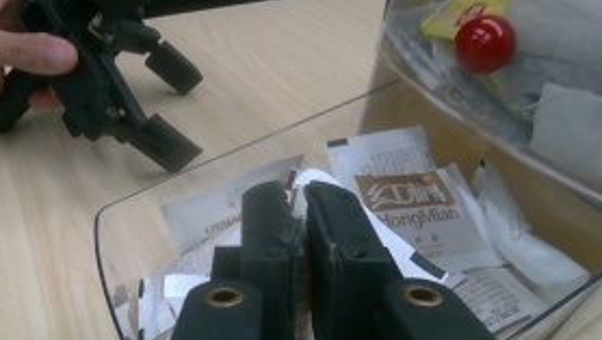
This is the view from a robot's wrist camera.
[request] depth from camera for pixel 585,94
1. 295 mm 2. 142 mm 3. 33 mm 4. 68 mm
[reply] 2
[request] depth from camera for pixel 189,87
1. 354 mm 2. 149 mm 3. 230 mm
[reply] 1
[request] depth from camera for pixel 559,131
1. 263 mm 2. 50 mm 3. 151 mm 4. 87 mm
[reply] 3
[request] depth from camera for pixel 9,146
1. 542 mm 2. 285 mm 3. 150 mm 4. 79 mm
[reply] 2
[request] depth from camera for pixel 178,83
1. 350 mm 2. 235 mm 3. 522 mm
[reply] 1
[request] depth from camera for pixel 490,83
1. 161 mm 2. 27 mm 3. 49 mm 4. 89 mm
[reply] 1
